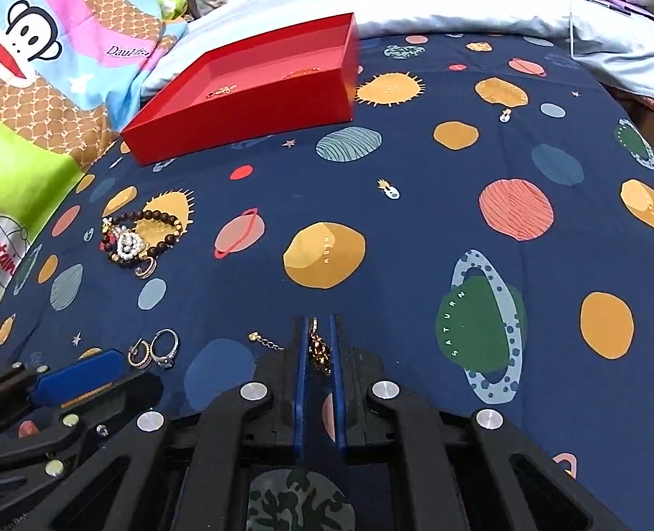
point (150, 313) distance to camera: 7.5 in
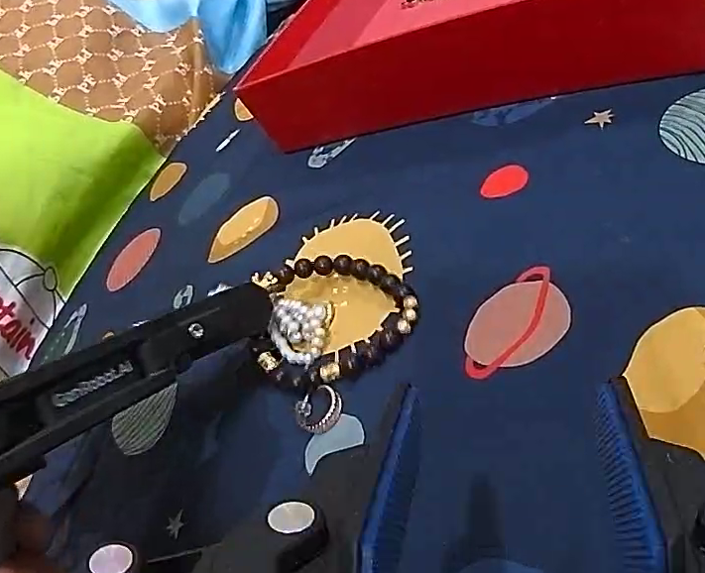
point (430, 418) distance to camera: 7.3 in
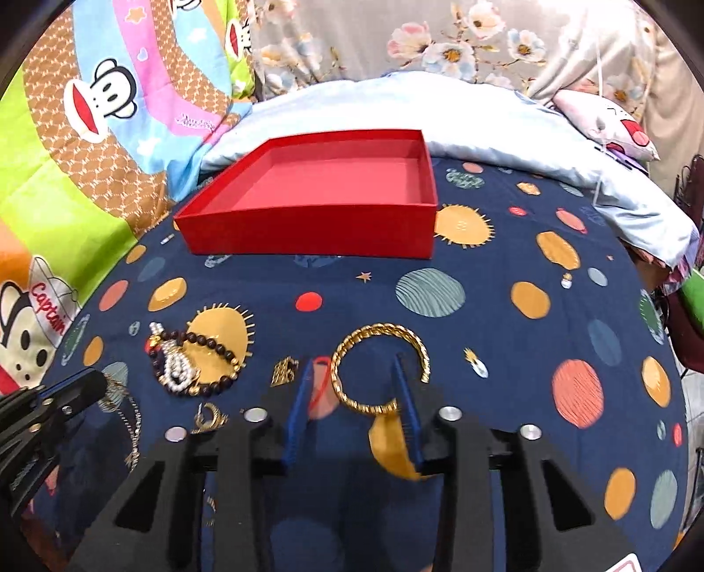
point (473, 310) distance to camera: 7.0 in
